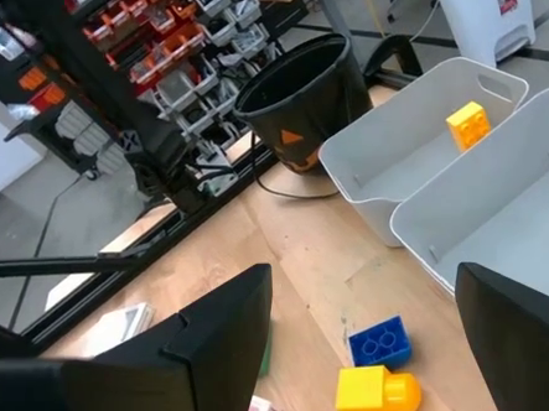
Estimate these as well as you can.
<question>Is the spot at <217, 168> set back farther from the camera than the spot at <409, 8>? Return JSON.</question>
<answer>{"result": false}</answer>
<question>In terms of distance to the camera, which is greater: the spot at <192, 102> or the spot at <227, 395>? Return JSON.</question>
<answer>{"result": "spot at <192, 102>"}</answer>
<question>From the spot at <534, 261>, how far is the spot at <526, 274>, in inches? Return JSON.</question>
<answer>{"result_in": 0.5}</answer>
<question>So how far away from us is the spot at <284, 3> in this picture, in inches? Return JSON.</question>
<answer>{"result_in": 82.5}</answer>
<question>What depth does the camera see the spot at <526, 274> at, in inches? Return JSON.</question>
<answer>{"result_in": 11.7}</answer>
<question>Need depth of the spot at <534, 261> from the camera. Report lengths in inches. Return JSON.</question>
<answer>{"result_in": 11.8}</answer>
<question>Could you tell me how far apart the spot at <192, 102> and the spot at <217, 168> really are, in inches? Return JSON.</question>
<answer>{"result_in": 62.3}</answer>
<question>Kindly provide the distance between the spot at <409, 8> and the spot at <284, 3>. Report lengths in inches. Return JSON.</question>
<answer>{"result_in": 56.9}</answer>
